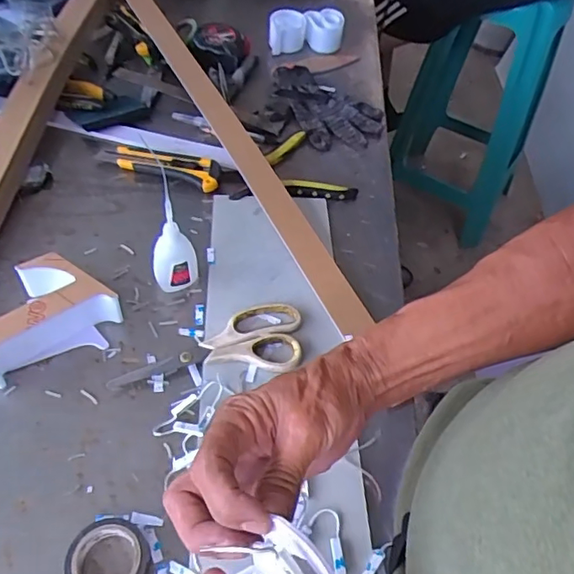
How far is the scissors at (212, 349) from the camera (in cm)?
53.6
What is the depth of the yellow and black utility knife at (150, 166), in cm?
69.7
